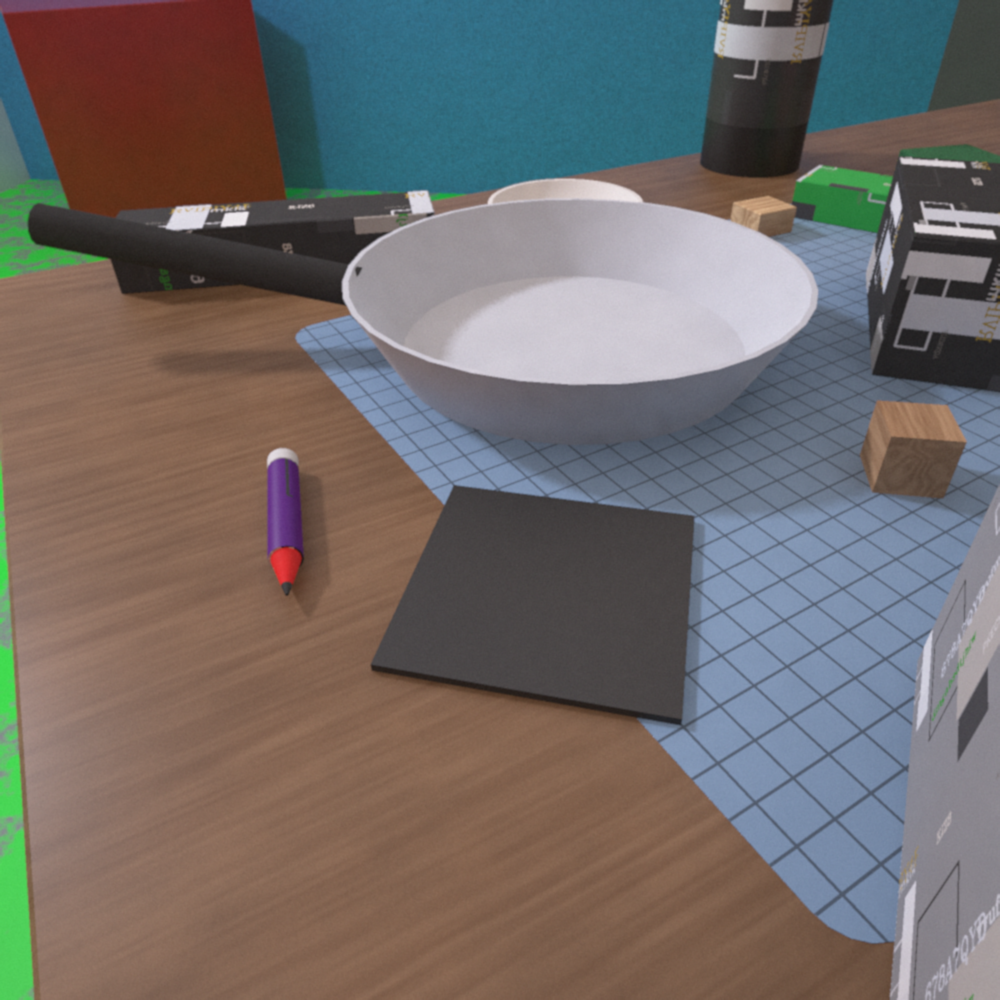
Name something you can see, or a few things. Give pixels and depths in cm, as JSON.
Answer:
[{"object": "tile", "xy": [550, 603], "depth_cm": 27.7}, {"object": "pan", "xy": [528, 307], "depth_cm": 47.1}]

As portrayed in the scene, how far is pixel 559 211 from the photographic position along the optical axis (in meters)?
0.50

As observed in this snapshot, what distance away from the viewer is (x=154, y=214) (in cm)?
51.3

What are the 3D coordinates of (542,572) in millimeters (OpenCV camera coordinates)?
(16, 27, 289)

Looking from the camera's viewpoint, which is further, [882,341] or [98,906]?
[882,341]

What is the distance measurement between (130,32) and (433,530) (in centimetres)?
310.5

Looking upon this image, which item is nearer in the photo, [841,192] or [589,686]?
[589,686]

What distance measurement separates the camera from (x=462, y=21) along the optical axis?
3.06 meters

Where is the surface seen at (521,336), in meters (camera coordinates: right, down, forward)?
(0.012, -0.091, 0.440)

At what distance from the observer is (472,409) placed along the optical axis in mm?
355

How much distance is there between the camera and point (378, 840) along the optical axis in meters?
0.21

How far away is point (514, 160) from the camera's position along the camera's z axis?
131.63 inches

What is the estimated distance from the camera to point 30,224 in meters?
0.41

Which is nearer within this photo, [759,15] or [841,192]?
[841,192]

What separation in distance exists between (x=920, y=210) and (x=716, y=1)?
307.1cm

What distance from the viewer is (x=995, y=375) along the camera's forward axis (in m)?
0.39

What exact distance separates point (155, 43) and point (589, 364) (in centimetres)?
302.1

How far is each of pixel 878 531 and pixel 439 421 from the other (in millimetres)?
197
